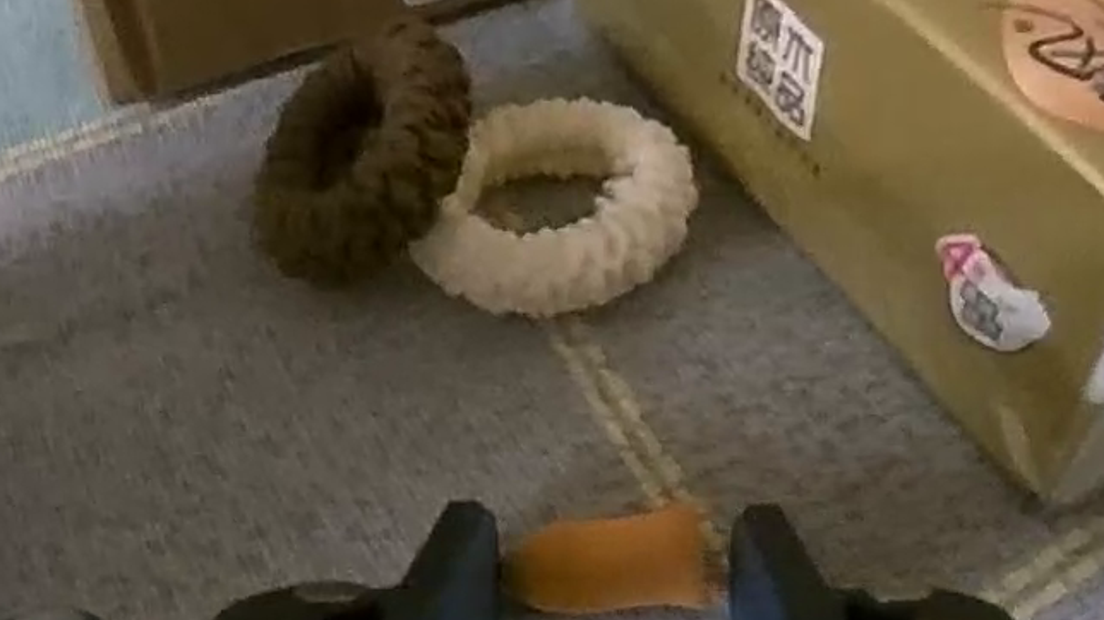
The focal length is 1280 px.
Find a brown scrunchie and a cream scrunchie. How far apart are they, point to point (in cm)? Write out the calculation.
Brown scrunchie: at (371, 144), depth ≈ 18.7 cm
Cream scrunchie: at (590, 261), depth ≈ 19.1 cm
Gap in the image plane ≈ 3.7 cm
Depth gap = 19.1 − 18.7 = 0.4 cm
Total distance = √(gap in the image plane² + depth gap²) = √(3.7² + 0.4²) = 3.7 cm
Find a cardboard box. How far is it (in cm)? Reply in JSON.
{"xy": [1084, 98], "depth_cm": 14.4}
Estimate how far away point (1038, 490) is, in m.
0.167
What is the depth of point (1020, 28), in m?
0.152
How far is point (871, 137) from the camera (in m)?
0.173
